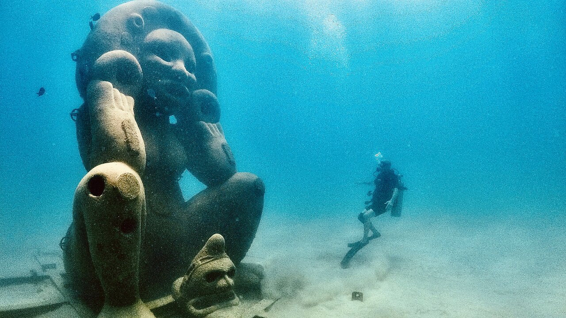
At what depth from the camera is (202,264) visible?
3.17 metres

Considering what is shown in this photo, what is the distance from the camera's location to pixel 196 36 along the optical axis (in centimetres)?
537

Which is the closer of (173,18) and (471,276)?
(173,18)

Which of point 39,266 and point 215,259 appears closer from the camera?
point 215,259

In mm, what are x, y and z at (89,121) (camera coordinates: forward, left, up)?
(3824, 2428, 469)

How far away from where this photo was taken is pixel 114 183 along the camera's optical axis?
235 centimetres

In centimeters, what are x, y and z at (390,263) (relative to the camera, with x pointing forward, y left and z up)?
(777, -274, -267)

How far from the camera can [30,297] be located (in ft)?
14.5

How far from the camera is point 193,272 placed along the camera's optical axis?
3.16 metres

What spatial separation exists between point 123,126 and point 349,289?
4.68m

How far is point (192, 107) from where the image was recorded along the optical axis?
16.0ft

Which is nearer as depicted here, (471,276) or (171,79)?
(171,79)

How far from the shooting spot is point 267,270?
6250mm

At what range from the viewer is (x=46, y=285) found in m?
5.07

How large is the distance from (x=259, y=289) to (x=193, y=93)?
3.18m

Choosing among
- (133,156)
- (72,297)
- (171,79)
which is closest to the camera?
(133,156)

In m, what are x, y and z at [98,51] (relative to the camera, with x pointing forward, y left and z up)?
(4.09, 2.47, 1.44)

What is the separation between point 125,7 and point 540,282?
356 inches

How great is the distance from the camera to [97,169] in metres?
2.43

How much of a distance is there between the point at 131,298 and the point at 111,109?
189cm

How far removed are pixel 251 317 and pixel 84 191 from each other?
2.14 m

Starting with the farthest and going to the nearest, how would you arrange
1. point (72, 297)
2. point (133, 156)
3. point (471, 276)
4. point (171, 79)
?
point (471, 276), point (171, 79), point (72, 297), point (133, 156)

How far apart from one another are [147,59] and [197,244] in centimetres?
277
